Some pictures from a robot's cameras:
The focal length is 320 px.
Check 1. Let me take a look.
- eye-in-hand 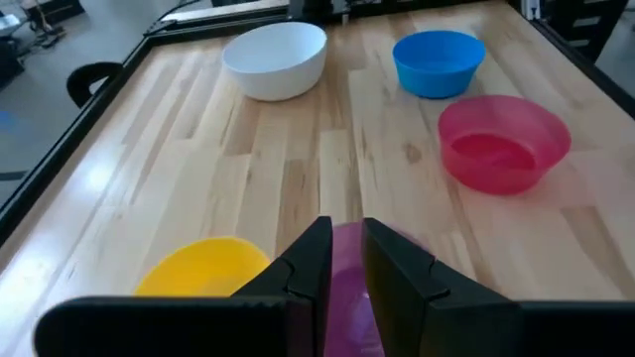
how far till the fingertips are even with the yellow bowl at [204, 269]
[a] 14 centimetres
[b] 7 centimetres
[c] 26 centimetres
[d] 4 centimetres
a
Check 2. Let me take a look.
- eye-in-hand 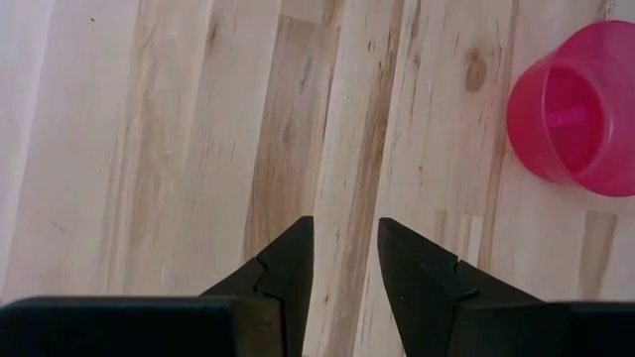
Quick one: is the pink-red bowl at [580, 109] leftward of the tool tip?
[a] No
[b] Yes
a
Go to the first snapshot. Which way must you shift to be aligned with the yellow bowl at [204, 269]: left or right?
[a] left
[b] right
a
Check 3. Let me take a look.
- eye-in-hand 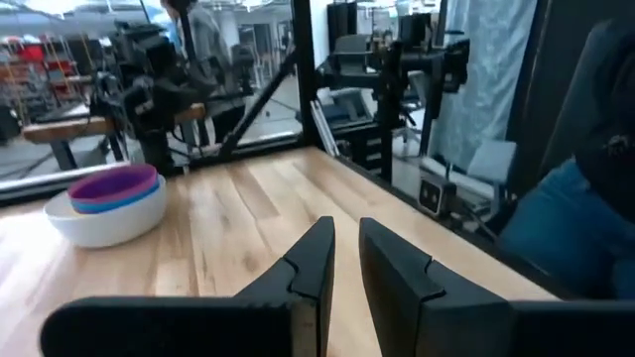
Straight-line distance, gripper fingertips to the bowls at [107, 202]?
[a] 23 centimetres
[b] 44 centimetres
b
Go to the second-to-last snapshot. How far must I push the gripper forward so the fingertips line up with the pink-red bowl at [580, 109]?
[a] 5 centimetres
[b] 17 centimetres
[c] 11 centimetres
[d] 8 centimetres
b
